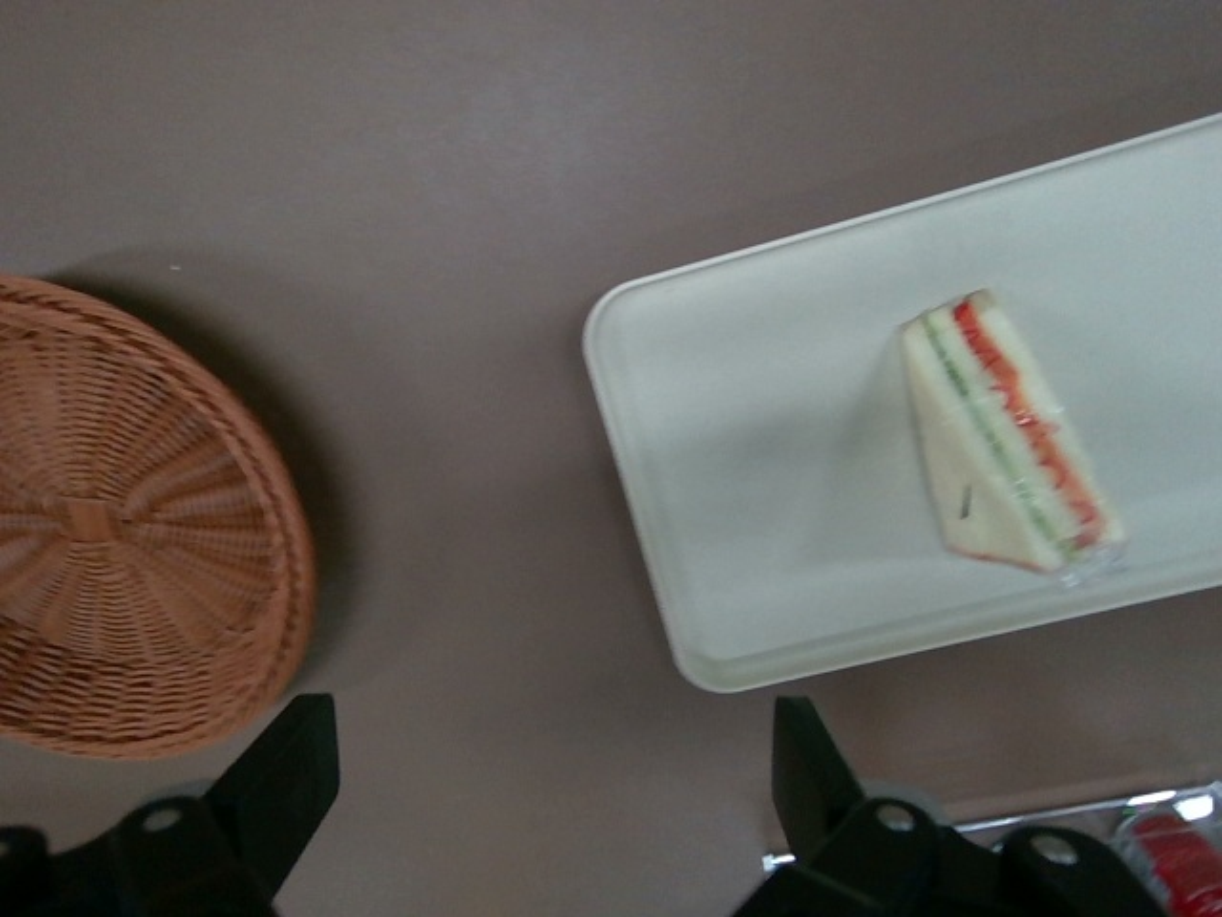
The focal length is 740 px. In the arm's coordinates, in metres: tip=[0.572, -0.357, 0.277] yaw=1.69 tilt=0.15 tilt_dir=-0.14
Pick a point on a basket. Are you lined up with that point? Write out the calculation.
Basket: at (159, 554)
Going straight down, the gripper lands at: (609, 416)
Offset right in the picture ≈ -0.276 m
Offset up in the picture ≈ -0.086 m
Picture right, in the arm's axes = (cos(yaw), sin(yaw)) = (cos(1.69), sin(1.69)) = (-0.119, 0.993)
Picture up, in the arm's axes = (-sin(yaw), cos(yaw)) = (-0.993, -0.119)
Move = offset right * picture right + offset up * picture up = -0.276 * (-0.119, 0.993) + (-0.086) * (-0.993, -0.119) = (0.118, -0.264) m
Goal = tip + move = (0.572, -0.357) + (0.118, -0.264) = (0.690, -0.621) m
Distance to move = sqrt(0.118^2 + (-0.264)^2) = 0.289 m
Lined up (within 0.02 m)? 0.289 >= 0.02, so no
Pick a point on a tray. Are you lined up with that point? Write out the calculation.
Tray: at (749, 373)
Going straight down, the gripper lands at: (609, 416)
Offset right in the picture ≈ 0.077 m
Offset up in the picture ≈ 0.023 m
Picture right, in the arm's axes = (cos(yaw), sin(yaw)) = (cos(1.69), sin(1.69)) = (-0.119, 0.993)
Picture up, in the arm's axes = (-sin(yaw), cos(yaw)) = (-0.993, -0.119)
Move = offset right * picture right + offset up * picture up = 0.077 * (-0.119, 0.993) + 0.023 * (-0.993, -0.119) = (-0.032, 0.074) m
Goal = tip + move = (0.572, -0.357) + (-0.032, 0.074) = (0.540, -0.283) m
Distance to move = sqrt((-0.032)^2 + 0.074^2) = 0.081 m
Lined up (within 0.02 m)? 0.081 >= 0.02, so no
